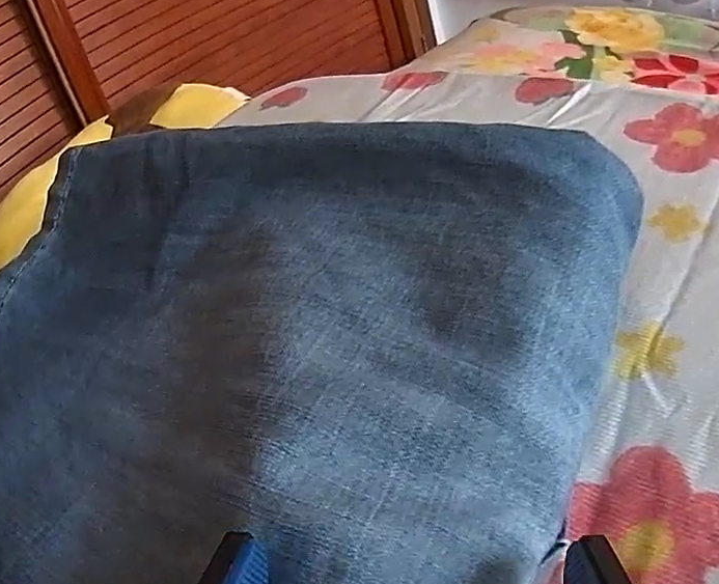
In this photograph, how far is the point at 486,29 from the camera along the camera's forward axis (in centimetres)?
131.5

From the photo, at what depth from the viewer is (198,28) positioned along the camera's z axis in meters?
0.92

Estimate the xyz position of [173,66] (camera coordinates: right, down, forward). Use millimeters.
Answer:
(-277, -341, 898)

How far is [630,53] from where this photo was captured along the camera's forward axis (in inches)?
42.90

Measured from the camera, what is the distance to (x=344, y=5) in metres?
1.15

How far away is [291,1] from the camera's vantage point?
104.7cm

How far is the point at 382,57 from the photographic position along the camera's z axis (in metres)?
1.26

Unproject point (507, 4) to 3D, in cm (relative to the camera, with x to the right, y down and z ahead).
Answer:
(48.2, -100.4, 203.1)

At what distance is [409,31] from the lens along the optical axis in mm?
1314

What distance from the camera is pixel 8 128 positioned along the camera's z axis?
0.74 meters

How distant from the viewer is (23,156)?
769 millimetres

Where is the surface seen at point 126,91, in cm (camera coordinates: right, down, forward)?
(-32.9, -29.0, 84.6)
